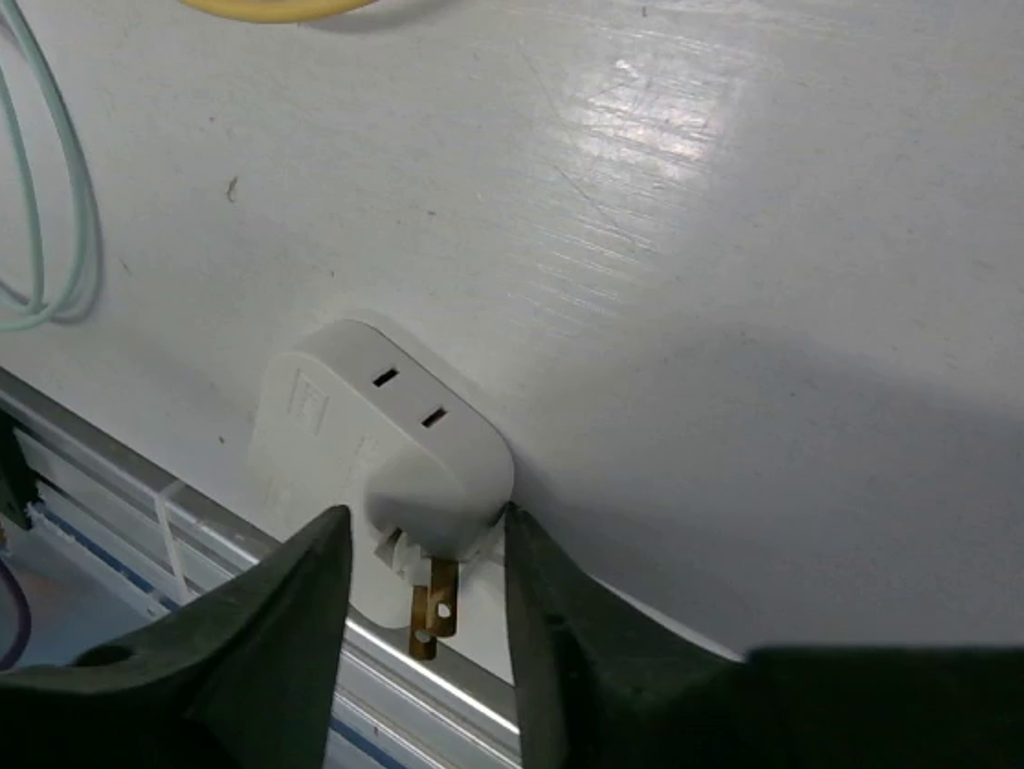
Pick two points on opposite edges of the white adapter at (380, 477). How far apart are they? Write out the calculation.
Physical size ≈ 5.8 cm
Opposite edges: (265, 376), (470, 557)
Apparent size = √((470 − 265)² + (557 − 376)²) = 273 px
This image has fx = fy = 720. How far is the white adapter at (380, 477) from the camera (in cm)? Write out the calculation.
Distance from the camera = focal length × physical size / apparent size = 720 × 5.8 / 273 = 15.3 cm
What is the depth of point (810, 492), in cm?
10.8
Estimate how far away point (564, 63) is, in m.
0.098
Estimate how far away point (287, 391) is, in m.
0.153
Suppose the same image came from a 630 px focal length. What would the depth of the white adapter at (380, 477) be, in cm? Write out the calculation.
Distance from the camera = focal length × physical size / apparent size = 630 × 5.8 / 273 = 13.4 cm
